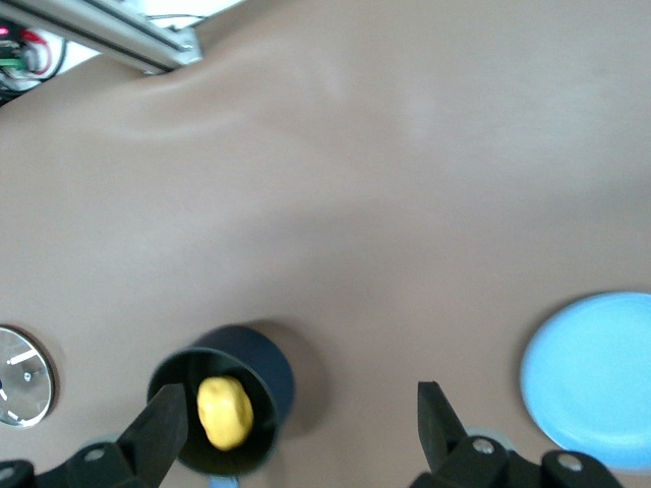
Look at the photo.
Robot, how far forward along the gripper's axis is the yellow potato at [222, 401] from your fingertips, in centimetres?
31.3 cm
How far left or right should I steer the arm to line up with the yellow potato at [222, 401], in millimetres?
120 mm to the left
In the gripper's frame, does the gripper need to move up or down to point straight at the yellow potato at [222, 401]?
down
